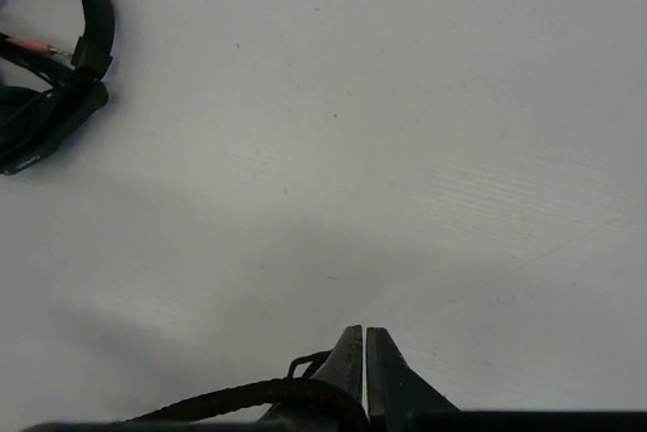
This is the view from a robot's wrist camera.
Sideways direction for the headphones at (14, 126) to reach alignment with the gripper, in image terms: right.
Best lateral move for the gripper to clear the curved black headband at (90, 57): right.
The way the curved black headband at (90, 57) must go, vertically in the frame, to land at the headphones at (14, 126) is down.
